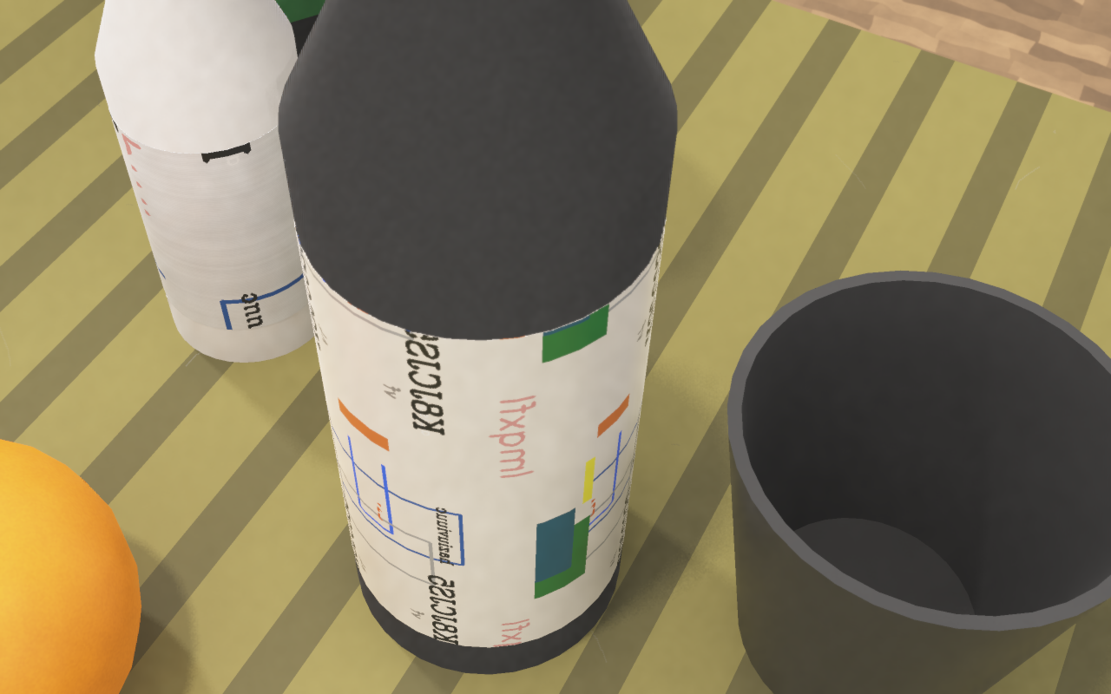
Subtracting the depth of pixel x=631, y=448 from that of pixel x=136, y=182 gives 5.1 cm.
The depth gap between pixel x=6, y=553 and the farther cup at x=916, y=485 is 7.4 cm.
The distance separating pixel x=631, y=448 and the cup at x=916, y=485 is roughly 9.2 cm.
